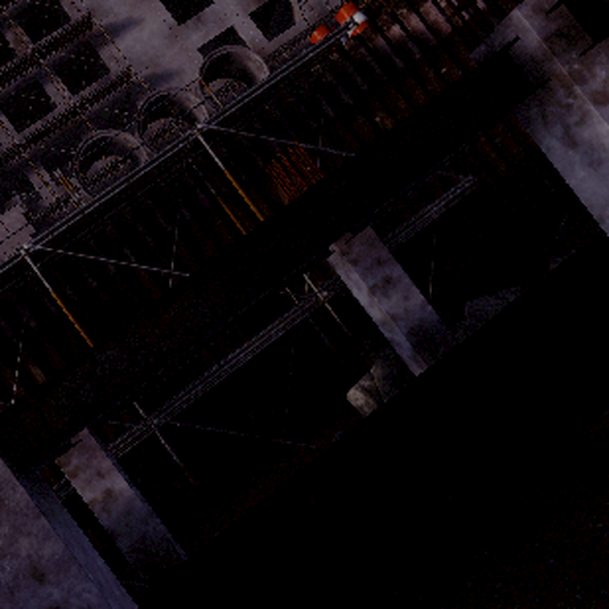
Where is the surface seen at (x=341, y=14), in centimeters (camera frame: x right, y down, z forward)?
(71, -687, 1600)

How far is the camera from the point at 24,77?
36.5 metres

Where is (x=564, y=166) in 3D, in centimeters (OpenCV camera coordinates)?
(186, -100, 520)

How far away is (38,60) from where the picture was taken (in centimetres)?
3639

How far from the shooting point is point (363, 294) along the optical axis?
9749 millimetres

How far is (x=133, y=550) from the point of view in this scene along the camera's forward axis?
807 cm

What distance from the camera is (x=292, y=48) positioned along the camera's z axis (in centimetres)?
3912

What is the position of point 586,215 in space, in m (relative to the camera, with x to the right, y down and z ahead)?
(5.89, -1.84, 15.17)

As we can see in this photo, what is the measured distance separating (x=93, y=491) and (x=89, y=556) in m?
4.70

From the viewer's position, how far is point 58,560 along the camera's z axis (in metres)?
3.39

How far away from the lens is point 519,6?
15.4ft

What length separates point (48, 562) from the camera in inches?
133

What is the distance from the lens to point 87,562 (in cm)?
359
